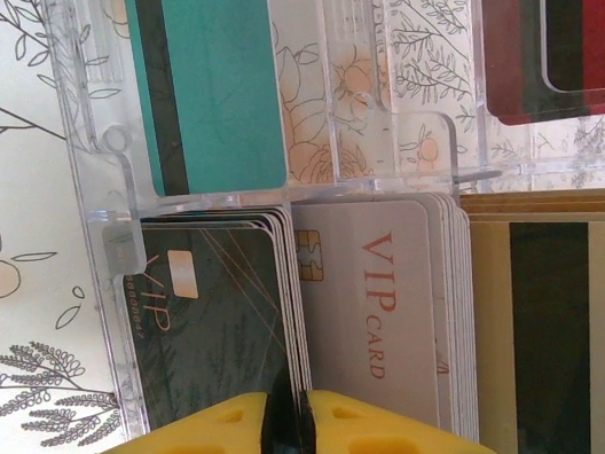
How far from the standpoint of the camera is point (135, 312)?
11.3 centimetres

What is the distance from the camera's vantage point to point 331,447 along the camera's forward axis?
2.60 inches

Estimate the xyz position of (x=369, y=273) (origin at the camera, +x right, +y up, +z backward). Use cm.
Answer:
(1.2, -0.9, -8.3)

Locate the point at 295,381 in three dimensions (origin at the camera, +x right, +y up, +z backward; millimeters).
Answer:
(-1, -30, -86)

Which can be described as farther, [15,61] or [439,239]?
[15,61]

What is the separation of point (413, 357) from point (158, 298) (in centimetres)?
5.9

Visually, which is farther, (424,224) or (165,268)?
(165,268)

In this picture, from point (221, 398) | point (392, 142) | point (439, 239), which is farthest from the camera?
point (392, 142)

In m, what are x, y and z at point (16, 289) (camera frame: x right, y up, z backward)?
(-0.072, -0.016, -0.108)

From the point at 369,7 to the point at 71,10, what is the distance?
0.106m

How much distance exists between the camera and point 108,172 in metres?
0.119

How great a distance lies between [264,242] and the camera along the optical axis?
0.270 ft

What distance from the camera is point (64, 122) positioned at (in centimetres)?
11.3

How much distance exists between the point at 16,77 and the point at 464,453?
0.124 metres

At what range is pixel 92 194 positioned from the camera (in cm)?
11.7

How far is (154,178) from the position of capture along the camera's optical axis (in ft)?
0.415

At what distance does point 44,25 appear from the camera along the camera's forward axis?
0.109m

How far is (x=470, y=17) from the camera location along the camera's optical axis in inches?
8.05

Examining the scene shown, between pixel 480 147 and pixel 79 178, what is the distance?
175 mm

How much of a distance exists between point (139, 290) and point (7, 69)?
62 millimetres

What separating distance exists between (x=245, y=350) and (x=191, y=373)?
21 mm

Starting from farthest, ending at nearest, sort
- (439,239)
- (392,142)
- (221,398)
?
1. (392,142)
2. (221,398)
3. (439,239)

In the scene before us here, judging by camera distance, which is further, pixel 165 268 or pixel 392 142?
pixel 392 142
